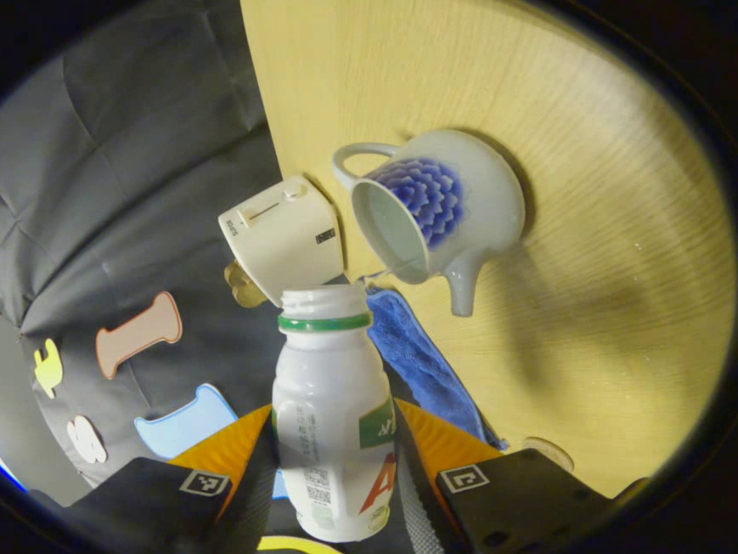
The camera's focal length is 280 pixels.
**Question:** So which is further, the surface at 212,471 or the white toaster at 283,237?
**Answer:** white toaster at 283,237

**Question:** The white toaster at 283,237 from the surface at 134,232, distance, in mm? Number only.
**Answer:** 531

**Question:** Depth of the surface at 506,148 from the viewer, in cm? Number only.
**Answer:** 13

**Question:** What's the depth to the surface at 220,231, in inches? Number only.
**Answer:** 23

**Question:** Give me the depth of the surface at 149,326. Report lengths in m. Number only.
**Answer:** 0.48

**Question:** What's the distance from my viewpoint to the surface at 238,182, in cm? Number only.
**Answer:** 59

